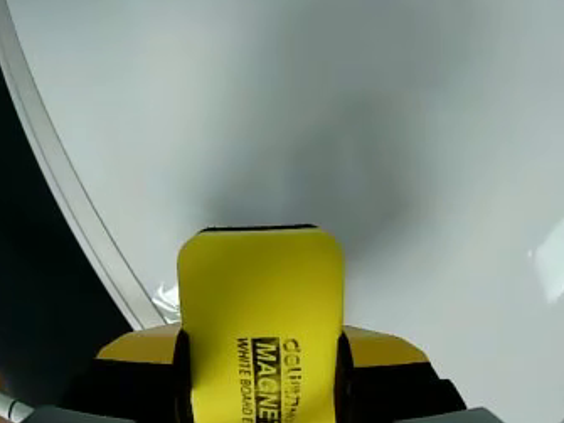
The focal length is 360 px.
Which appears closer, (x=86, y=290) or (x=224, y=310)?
(x=224, y=310)

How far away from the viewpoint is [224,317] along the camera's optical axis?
9.5 cm

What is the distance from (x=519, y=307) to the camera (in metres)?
0.177

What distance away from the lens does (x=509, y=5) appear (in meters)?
0.165

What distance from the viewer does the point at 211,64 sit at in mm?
157

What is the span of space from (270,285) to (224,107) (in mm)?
96

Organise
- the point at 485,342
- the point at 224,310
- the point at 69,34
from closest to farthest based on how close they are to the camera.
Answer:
1. the point at 224,310
2. the point at 69,34
3. the point at 485,342

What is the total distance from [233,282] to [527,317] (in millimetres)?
194

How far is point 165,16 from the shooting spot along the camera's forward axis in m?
0.154

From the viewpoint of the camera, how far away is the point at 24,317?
0.528ft

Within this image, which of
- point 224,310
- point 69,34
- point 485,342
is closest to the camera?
point 224,310

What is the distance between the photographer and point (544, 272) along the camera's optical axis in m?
0.177

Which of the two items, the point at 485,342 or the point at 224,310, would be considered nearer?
the point at 224,310

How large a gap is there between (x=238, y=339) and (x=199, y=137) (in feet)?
0.324

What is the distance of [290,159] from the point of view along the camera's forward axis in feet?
0.533

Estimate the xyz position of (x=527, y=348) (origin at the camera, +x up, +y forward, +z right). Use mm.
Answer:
(-93, 179, 161)

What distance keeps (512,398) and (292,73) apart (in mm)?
252

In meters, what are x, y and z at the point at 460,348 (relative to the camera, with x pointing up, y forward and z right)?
(-0.080, 0.175, 0.102)

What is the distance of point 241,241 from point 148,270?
8.7 centimetres

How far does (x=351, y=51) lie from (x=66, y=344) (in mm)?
220

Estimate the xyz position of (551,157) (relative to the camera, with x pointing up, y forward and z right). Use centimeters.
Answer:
(2.8, 17.3, 16.9)

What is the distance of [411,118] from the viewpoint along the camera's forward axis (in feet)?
0.542

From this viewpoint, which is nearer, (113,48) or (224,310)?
(224,310)
